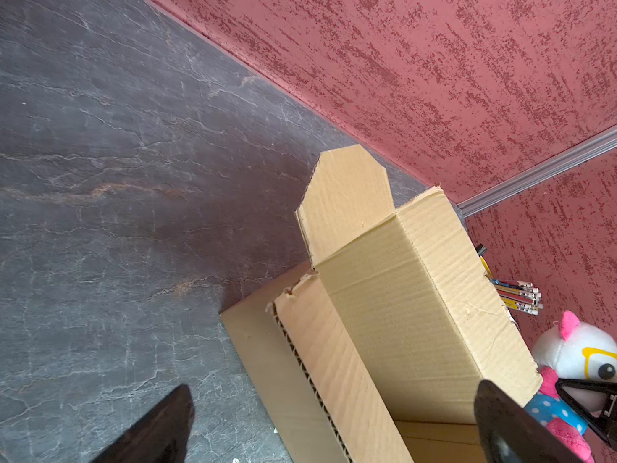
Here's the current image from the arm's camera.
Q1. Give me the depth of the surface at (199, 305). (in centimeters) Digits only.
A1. 30.0

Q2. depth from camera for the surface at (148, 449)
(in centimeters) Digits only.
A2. 7.6

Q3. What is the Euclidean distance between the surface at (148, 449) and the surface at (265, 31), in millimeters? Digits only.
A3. 514

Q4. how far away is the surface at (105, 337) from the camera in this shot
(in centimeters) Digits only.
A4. 25.0

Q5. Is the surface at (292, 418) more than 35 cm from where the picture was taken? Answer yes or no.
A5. no

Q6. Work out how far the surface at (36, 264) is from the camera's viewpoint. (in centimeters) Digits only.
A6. 24.4

